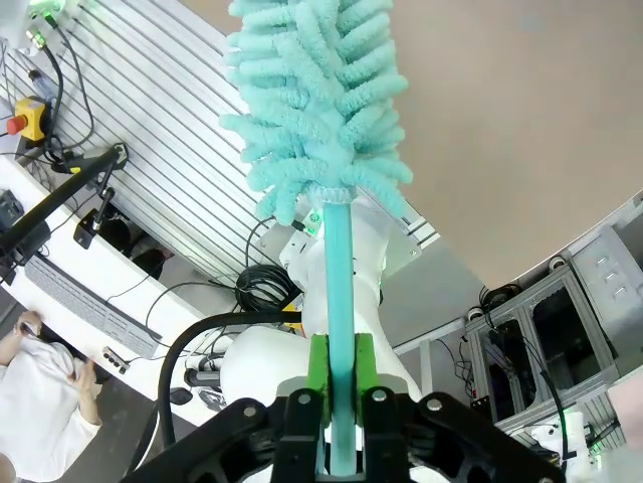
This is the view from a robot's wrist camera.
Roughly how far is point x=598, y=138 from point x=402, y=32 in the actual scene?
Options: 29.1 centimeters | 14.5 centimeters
29.1 centimeters
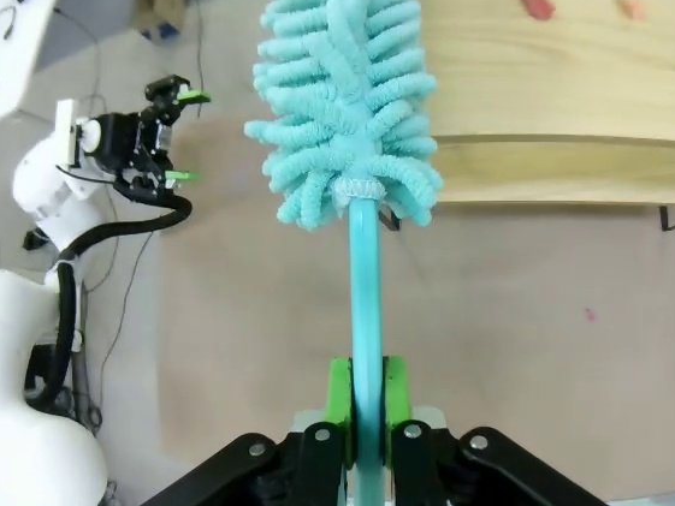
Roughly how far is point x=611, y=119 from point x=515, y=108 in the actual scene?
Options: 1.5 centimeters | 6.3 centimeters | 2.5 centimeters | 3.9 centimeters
6.3 centimeters
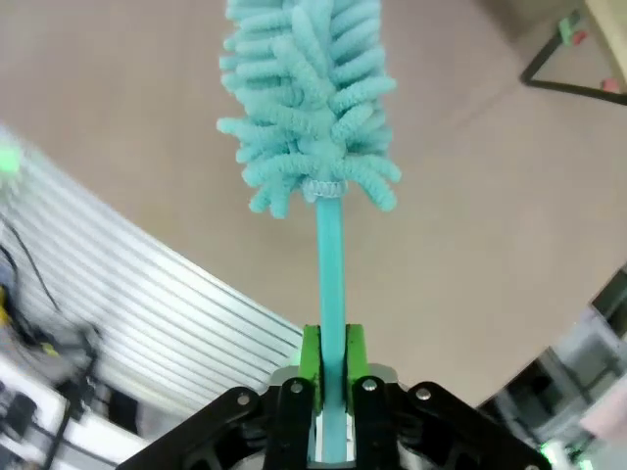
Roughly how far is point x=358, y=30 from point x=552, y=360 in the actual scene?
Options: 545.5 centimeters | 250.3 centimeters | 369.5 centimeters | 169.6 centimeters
169.6 centimeters
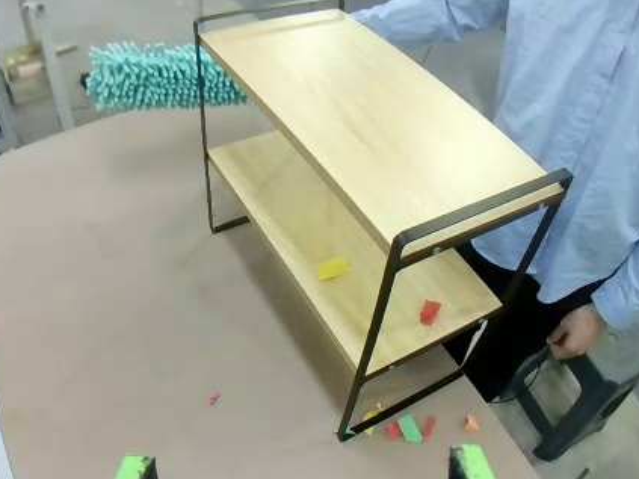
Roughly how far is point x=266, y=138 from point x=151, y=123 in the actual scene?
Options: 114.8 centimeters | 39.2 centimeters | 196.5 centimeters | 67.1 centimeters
39.2 centimeters
